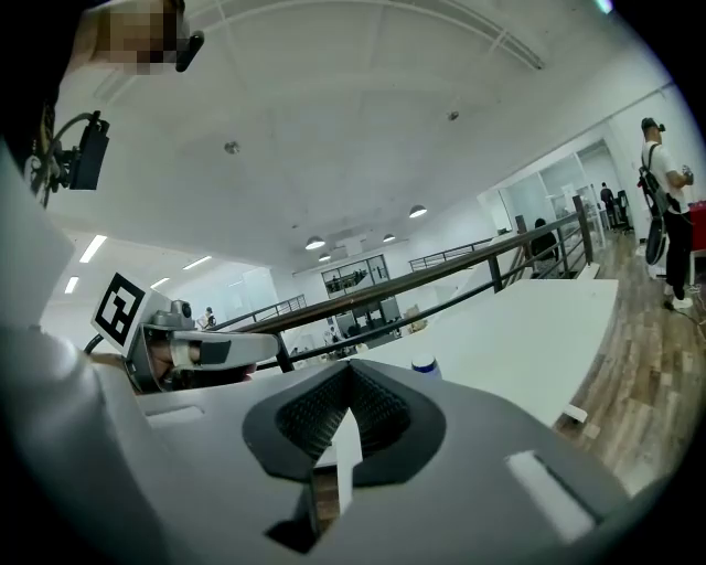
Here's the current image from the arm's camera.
the spot at pixel (441, 329) behind the spot at pixel (482, 364) (depth) (millimetres) = 292
distance camera to the spot at pixel (493, 345) (millimetres) = 410
3D dist the spot at pixel (482, 364) to the spot at pixel (453, 353) (millimetres) = 109
